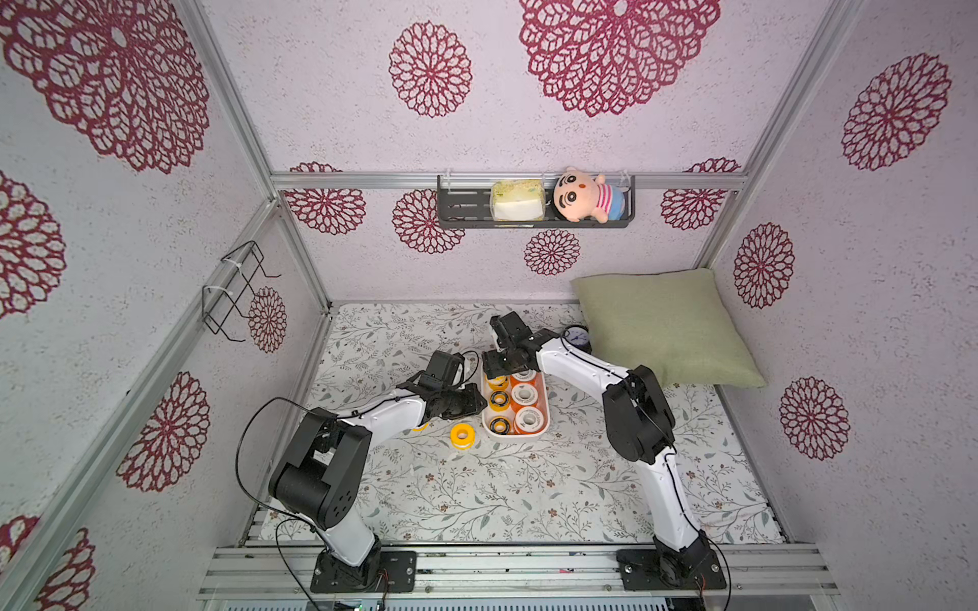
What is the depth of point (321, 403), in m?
1.009
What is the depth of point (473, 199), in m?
0.929
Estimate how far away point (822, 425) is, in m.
0.774
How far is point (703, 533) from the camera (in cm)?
65.7
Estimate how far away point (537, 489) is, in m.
0.863
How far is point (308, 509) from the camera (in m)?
0.460
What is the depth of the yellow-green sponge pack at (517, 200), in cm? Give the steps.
Real size: about 12.9 cm
Endpoints: (490, 200), (544, 200)
Size in the image = 544 - 490 = 54 px
Focal length: about 380 px
Distance from the camera = focal length * real size / size in the image = 380 * 12.9 / 54 = 90.8 cm
